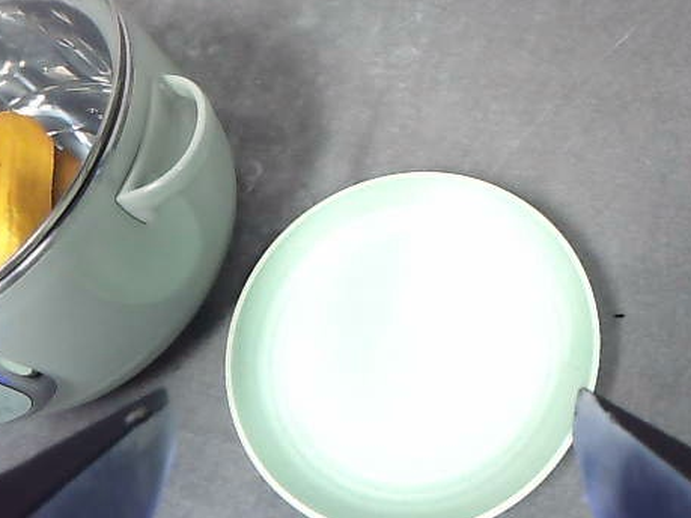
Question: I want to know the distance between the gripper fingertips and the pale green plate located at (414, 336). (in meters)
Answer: 0.248 meters

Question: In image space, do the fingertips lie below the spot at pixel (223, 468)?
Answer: no

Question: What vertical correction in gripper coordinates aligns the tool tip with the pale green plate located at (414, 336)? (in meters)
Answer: 0.097 meters down

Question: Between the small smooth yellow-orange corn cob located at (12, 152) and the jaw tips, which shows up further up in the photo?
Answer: the small smooth yellow-orange corn cob located at (12, 152)

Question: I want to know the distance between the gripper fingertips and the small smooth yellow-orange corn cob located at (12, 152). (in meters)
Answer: 0.361 meters

